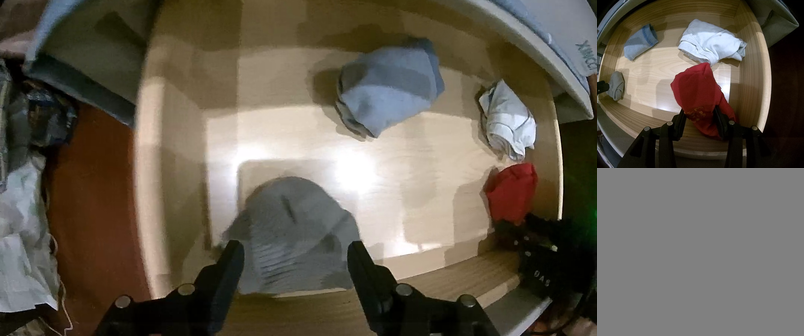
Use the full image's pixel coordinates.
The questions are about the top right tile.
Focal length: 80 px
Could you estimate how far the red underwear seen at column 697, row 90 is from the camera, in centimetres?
8.2
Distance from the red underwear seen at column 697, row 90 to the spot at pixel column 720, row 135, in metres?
0.051
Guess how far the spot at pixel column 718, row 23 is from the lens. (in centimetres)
13.7
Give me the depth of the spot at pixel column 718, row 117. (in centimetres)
8.1
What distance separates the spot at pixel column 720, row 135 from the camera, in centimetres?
6.3
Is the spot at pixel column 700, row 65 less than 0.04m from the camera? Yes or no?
No
